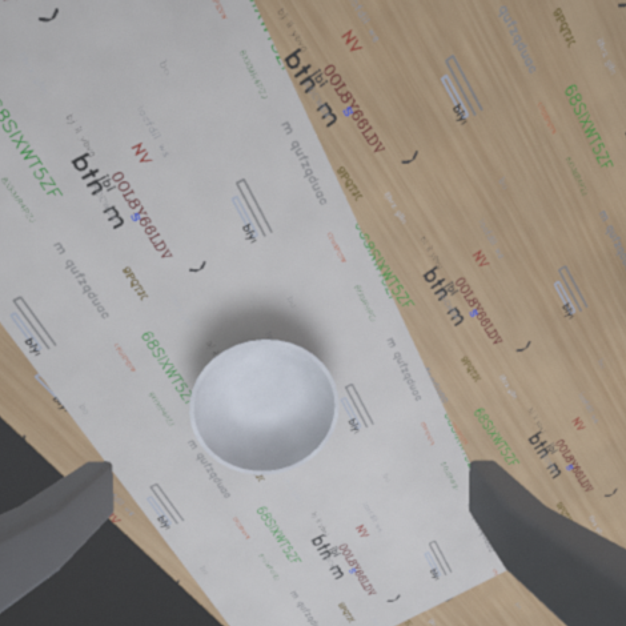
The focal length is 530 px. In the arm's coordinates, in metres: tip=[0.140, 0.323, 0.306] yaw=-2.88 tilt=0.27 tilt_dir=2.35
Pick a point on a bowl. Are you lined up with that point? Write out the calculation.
Bowl: pixel (264, 406)
Spot straight below the gripper: (265, 282)
Offset right in the image: about -0.005 m
Offset up in the image: about -0.091 m
Image right, in the arm's axes = (cos(yaw), sin(yaw)) = (cos(-2.88), sin(-2.88)) = (-0.966, -0.259)
Image up, in the arm's axes = (-sin(yaw), cos(yaw)) = (0.259, -0.966)
Move = offset right * image right + offset up * image up = -0.005 * (-0.966, -0.259) + (-0.091) * (0.259, -0.966) = (-0.019, 0.089) m
Target = tip + move = (0.140, 0.323) + (-0.019, 0.089) = (0.121, 0.412) m
Length of the move = sqrt((-0.019)^2 + 0.089^2) = 0.091 m
Lined up (within 0.02 m)? 0.091 >= 0.02, so no
